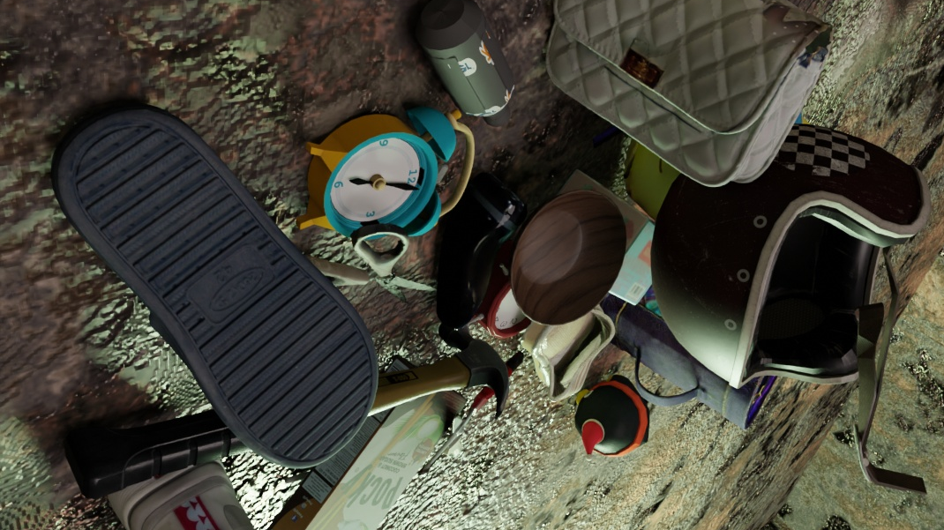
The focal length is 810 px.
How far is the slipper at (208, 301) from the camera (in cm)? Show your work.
Edges: (98, 115), (346, 442)
True size across the view ≈ 25.0 cm
Apparent size = √((346 - 98)² + (442 - 115)²) = 410 px
Depth = focal length × true size / apparent size = 810 × 25.0 / 410 = 49.4 cm
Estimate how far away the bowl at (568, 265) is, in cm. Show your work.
Edges: (564, 192), (564, 324)
True size across the view ≈ 11.0 cm
Apparent size = 324 - 192 = 132 px
Depth = focal length × true size / apparent size = 810 × 11.0 / 132 = 67.5 cm
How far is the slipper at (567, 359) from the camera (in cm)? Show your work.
Edges: (534, 369), (615, 324)
True size across the view ≈ 9.7 cm
Apparent size = √((615 - 534)² + (369 - 324)²) = 93 px
Depth = focal length × true size / apparent size = 810 × 9.7 / 93 = 84.5 cm
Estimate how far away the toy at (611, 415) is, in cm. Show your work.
Edges: (614, 374), (614, 456)
True size across the view ≈ 10.6 cm
Apparent size = 456 - 374 = 82 px
Depth = focal length × true size / apparent size = 810 × 10.6 / 82 = 104.7 cm
